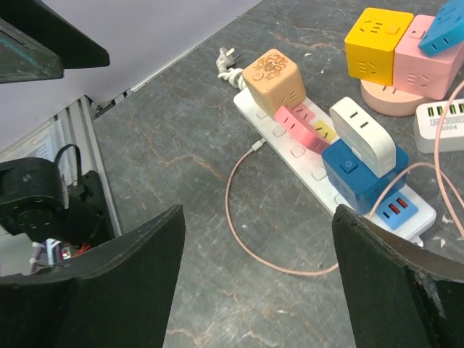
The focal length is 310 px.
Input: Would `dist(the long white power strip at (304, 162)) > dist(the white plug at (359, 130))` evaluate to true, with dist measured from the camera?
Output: Yes.
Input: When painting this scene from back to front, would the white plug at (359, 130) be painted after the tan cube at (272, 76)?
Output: Yes.
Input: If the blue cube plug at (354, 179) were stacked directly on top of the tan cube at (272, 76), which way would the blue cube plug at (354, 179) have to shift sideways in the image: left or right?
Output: Left.
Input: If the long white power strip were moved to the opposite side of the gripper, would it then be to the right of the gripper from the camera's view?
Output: No.
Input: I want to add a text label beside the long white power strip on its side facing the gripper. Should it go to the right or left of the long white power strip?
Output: Left.
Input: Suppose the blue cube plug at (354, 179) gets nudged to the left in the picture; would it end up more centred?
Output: Yes.
